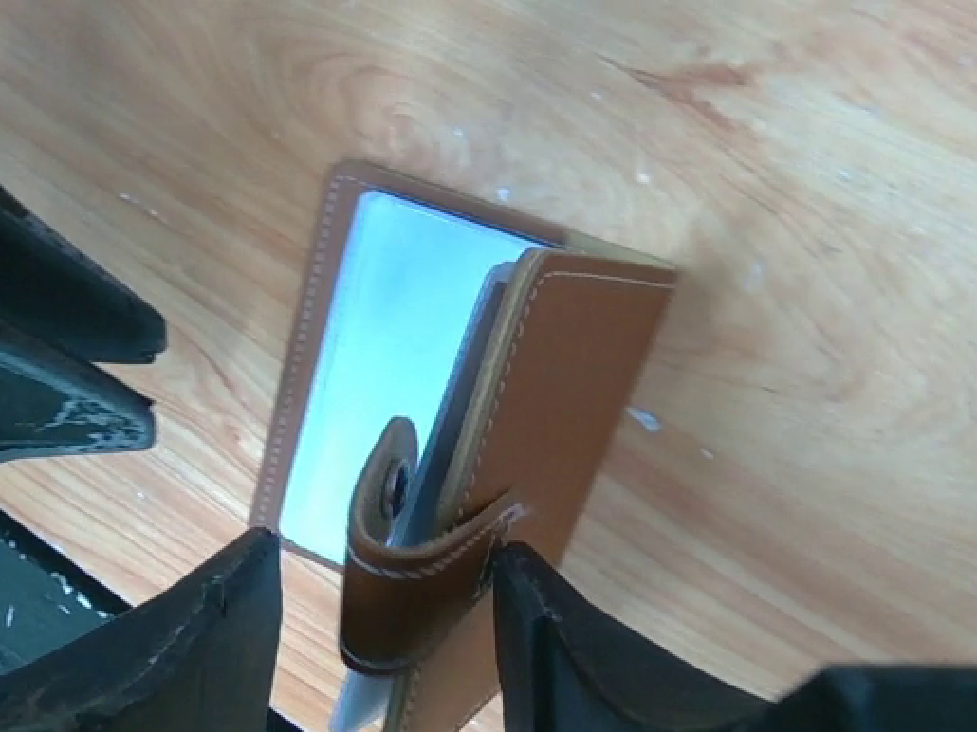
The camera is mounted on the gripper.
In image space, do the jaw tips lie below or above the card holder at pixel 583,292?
below
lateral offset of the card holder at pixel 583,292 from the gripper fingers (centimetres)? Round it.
right 3 centimetres
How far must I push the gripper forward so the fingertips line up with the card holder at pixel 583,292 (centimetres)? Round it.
about 3 centimetres
